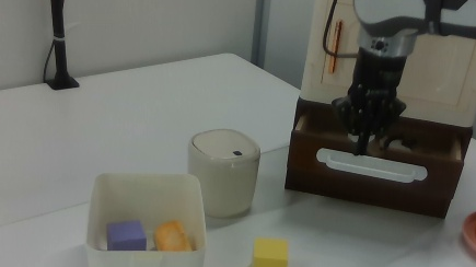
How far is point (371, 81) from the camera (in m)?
1.015
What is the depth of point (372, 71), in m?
1.007
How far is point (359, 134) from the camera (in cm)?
108.2
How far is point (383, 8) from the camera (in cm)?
82.8
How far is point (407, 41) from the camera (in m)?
0.977
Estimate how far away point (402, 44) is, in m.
0.976
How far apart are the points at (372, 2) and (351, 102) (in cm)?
23.2
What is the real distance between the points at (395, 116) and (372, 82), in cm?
9.8
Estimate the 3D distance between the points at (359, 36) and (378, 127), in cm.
16.0
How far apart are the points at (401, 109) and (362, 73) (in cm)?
10.7
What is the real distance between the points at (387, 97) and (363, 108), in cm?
4.5
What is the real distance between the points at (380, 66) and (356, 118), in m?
0.106
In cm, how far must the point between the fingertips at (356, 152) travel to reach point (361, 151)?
1.1
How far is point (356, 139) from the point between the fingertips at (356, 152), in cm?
3.2
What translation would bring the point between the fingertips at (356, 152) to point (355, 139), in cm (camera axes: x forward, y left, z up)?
-2.6, 0.6, 1.9
